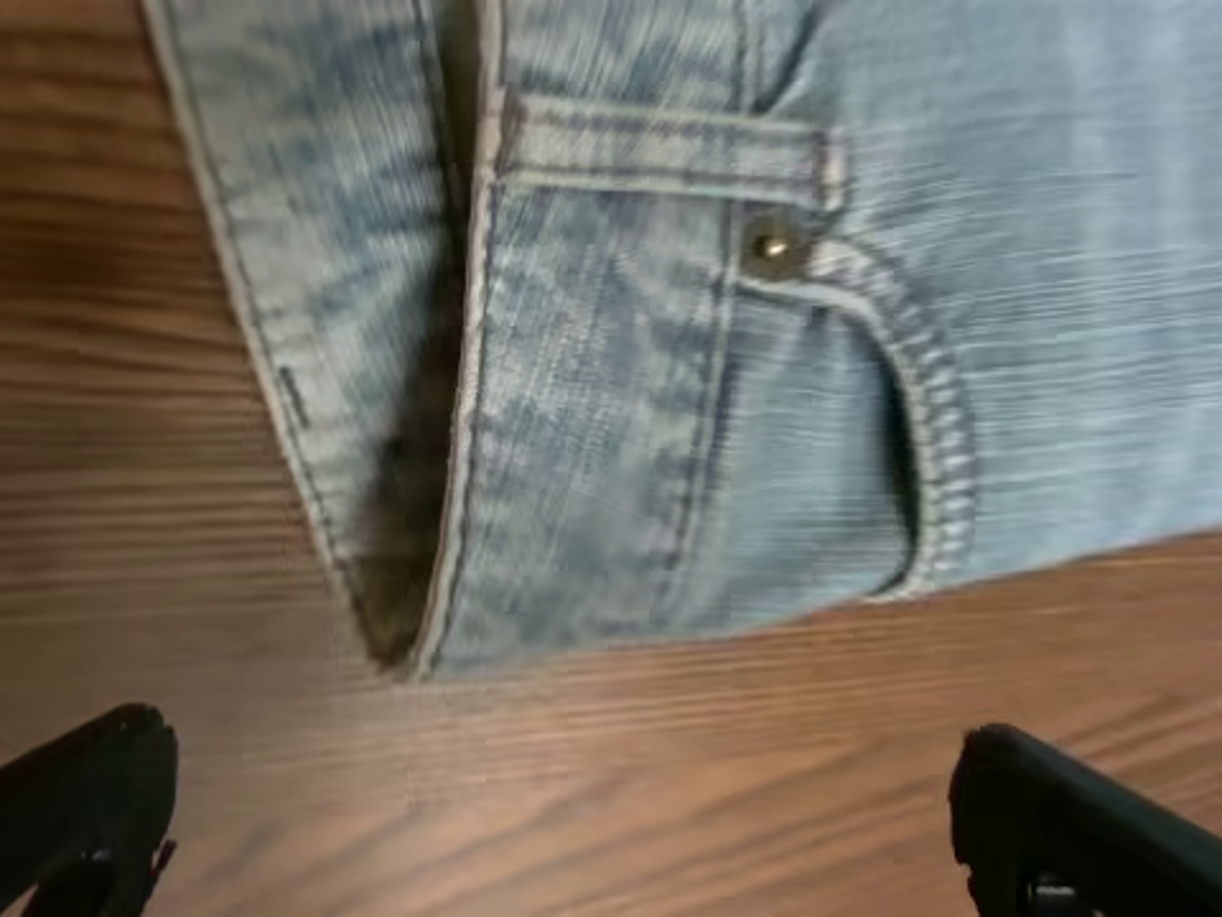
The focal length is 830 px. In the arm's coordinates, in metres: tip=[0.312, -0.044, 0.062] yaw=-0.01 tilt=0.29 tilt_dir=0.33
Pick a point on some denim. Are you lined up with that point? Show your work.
Denim: pixel (650, 434)
Going straight down, the gripper lands at: (475, 528)
Offset right in the picture ~ 0.033 m
Offset up in the picture ~ 0.015 m
Picture right, in the arm's axes = (cos(yaw), sin(yaw)) = (cos(-0.01), sin(-0.01)) = (1.000, -0.010)
Picture up, in the arm's axes = (-sin(yaw), cos(yaw)) = (0.010, 1.000)
Move = offset right * picture right + offset up * picture up = 0.033 * (1.000, -0.010) + 0.015 * (0.010, 1.000) = (0.033, 0.015) m
New position = tip + move = (0.312, -0.044) + (0.033, 0.015) = (0.345, -0.029) m
Length of the move = sqrt(0.033**2 + 0.015**2) = 0.036 m
Lined up (within 0.02 m)? 0.036 >= 0.02, so no
